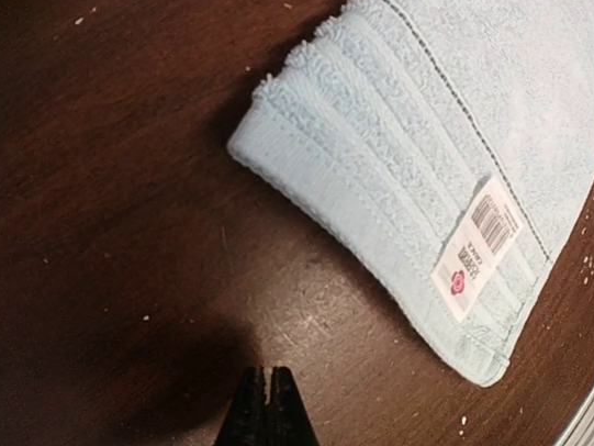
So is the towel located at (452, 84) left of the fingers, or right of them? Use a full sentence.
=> Relative to the end effector, the towel located at (452, 84) falls on the right.
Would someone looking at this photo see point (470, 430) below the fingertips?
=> Yes.
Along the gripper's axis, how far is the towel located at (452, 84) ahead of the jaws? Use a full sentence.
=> The approach depth from the fingertips to the towel located at (452, 84) is about 2.5 in.
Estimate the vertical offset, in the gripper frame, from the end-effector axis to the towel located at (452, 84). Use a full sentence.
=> In the gripper frame, the vertical correction needed to align with the towel located at (452, 84) is 2.9 in up.
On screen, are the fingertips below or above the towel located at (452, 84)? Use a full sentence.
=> The fingertips appear below the towel located at (452, 84) in the image.
